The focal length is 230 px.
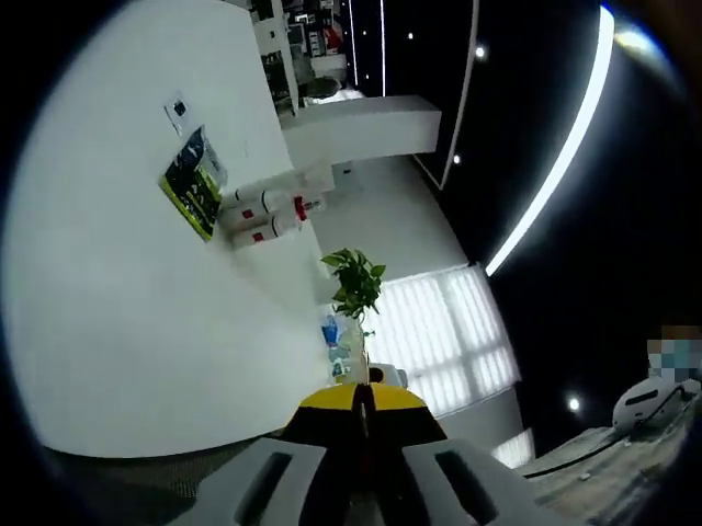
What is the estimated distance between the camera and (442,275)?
2.804 m

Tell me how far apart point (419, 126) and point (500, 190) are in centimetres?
128.4

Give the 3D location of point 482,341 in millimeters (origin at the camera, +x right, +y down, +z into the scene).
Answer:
(1438, 759, 2421)

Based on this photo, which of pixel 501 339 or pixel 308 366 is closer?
pixel 308 366

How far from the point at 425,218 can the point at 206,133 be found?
315.9 cm

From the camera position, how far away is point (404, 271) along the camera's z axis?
9.201 feet

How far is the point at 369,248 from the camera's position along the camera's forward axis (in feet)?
9.584

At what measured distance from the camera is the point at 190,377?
16.7 cm

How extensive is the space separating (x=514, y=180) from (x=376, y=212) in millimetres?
1901

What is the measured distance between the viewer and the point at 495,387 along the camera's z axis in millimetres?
2173

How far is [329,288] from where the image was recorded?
3.928 feet

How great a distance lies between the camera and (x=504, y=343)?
238.4 centimetres

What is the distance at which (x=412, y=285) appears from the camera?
9.043 feet

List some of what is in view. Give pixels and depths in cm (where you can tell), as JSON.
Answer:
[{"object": "potted plant", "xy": [357, 281], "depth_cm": 117.0}, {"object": "white wall", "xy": [132, 329]}]

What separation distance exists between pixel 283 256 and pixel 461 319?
95.70 inches

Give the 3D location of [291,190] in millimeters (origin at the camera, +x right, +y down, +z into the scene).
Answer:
(-106, -133, 323)

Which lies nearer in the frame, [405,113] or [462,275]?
[405,113]

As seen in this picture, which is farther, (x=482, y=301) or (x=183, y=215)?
(x=482, y=301)
